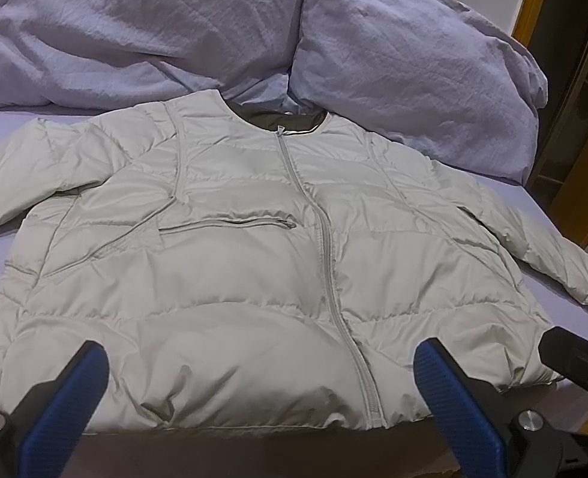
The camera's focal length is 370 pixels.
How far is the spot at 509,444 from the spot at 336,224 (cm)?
I get 32.5 centimeters.
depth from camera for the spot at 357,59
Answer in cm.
It's about 58.1 centimeters away.
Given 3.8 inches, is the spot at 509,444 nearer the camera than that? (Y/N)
Y
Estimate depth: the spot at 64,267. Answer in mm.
Roughly 264 millimeters from the viewpoint.
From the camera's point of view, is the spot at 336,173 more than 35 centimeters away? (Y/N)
Y
